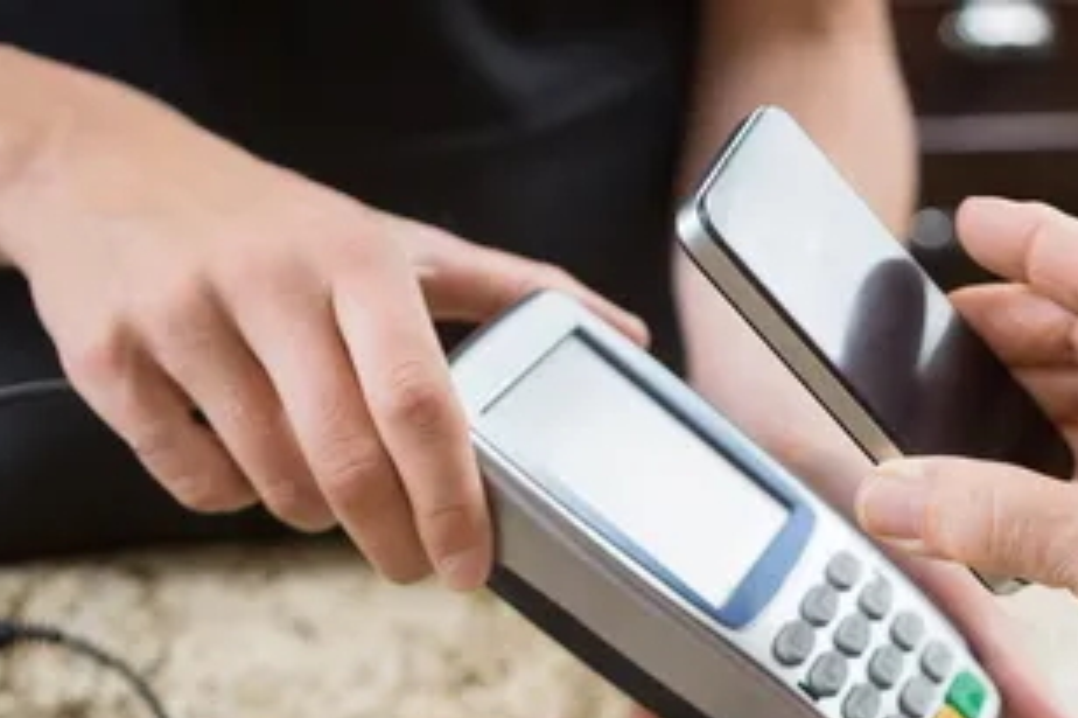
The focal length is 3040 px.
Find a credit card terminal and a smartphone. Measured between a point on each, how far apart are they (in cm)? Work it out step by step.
Credit card terminal: at (719, 586), depth ≈ 78.5 cm
Smartphone: at (855, 309), depth ≈ 77.7 cm
Offset in the image plane ≈ 7.9 cm
Depth offset = 78.5 − 77.7 = 0.8 cm
Straight-line distance = √(offset in the image plane² + depth offset²) = √(7.9² + 0.8²) = 7.9 cm
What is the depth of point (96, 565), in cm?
93.4
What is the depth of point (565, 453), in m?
0.77
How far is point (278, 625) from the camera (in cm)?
92.5
